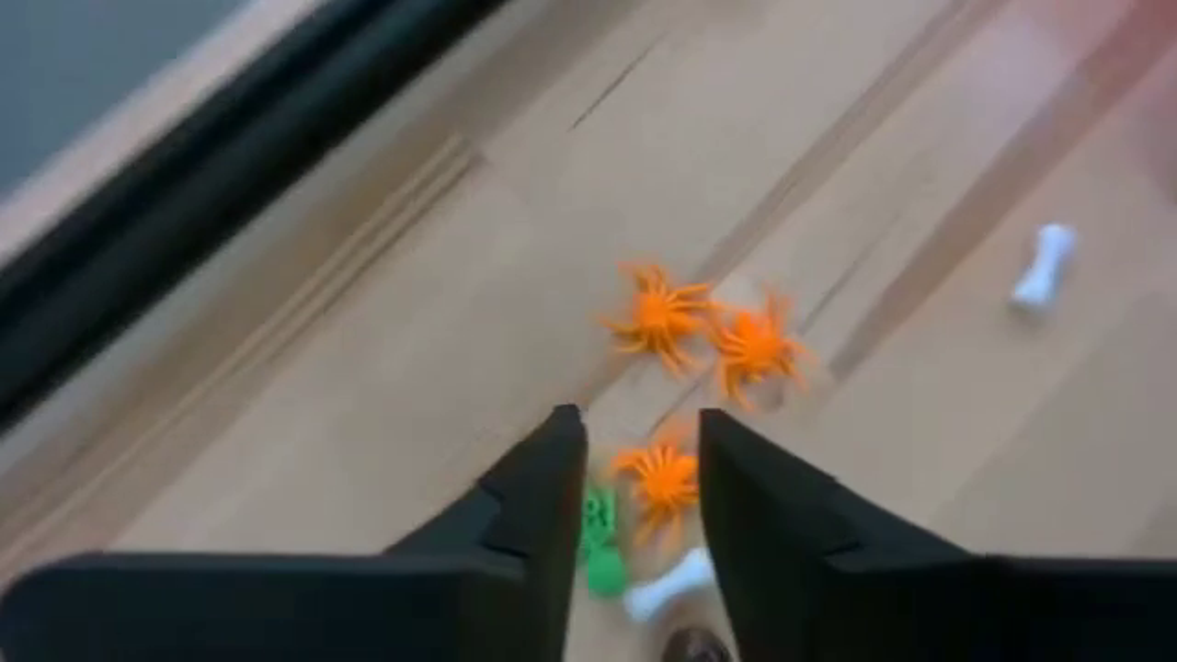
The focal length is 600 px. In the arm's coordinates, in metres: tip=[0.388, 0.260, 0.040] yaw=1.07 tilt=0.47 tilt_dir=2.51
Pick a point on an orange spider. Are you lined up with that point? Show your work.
Orange spider: pixel (657, 473)
Spot straight below the gripper: (623, 431)
Error right in the picture ≈ 0.008 m
Error up in the picture ≈ -0.010 m
Picture right, in the arm's axes = (cos(yaw), sin(yaw)) = (cos(1.07), sin(1.07)) = (0.480, 0.877)
Picture up, in the arm's axes = (-sin(yaw), cos(yaw)) = (-0.877, 0.480)
Move = error right · picture right + error up · picture up = 0.008 · (0.480, 0.877) + (-0.010) · (-0.877, 0.480) = (0.013, 0.002) m
New position = tip + move = (0.388, 0.260) + (0.013, 0.002) = (0.401, 0.262) m
Distance to move = √(0.013² + 0.002²) = 0.013 m
Lined up (within 0.02 m)? 0.013 < 0.02, so yes
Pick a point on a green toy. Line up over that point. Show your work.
Green toy: pixel (598, 534)
Spot straight below the gripper: (623, 431)
Error right in the picture ≈ -0.007 m
Error up in the picture ≈ -0.025 m
Picture right, in the arm's axes = (cos(yaw), sin(yaw)) = (cos(1.07), sin(1.07)) = (0.480, 0.877)
Picture up, in the arm's axes = (-sin(yaw), cos(yaw)) = (-0.877, 0.480)
Move = error right · picture right + error up · picture up = -0.007 · (0.480, 0.877) + (-0.025) · (-0.877, 0.480) = (0.019, -0.018) m
New position = tip + move = (0.388, 0.260) + (0.019, -0.018) = (0.407, 0.242) m
Distance to move = √(0.019² + (-0.018)²) = 0.026 m
Lined up already (within 0.02 m)? 0.026 ≥ 0.02, so no
